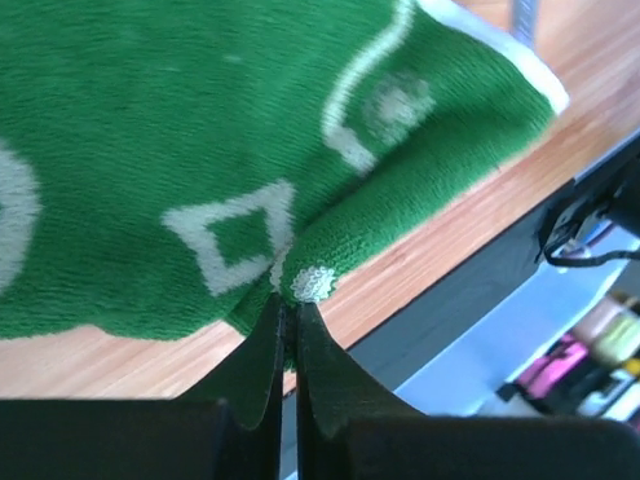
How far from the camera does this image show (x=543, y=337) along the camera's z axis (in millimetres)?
771

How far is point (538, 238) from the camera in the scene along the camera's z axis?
0.409 meters

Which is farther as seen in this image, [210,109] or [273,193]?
[273,193]

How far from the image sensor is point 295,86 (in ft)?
0.427

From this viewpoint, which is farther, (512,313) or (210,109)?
(512,313)

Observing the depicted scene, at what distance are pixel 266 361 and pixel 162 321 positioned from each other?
0.058 metres

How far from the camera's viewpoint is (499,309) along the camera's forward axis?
1.542 ft

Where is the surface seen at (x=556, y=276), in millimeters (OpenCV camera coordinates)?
(245, 37, 533)

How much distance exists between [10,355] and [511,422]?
0.147 meters

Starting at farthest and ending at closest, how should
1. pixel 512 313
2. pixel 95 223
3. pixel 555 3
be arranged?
pixel 512 313
pixel 555 3
pixel 95 223

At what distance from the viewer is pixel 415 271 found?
0.969 feet

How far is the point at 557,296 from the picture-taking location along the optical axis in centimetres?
61.9

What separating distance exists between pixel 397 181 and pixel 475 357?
424 millimetres

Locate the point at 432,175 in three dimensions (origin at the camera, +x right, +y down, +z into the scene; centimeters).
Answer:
(3.2, -1.9, 14.7)

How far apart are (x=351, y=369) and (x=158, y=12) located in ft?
0.263

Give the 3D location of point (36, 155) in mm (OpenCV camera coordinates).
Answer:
(-59, -18, 102)

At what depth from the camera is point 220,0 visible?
0.106 m

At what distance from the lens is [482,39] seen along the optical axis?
13.9cm

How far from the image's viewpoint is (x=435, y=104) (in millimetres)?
146

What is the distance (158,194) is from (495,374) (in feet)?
2.121

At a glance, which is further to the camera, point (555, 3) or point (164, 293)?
point (555, 3)

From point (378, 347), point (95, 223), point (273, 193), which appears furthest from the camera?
point (378, 347)

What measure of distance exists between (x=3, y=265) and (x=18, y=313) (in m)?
0.013
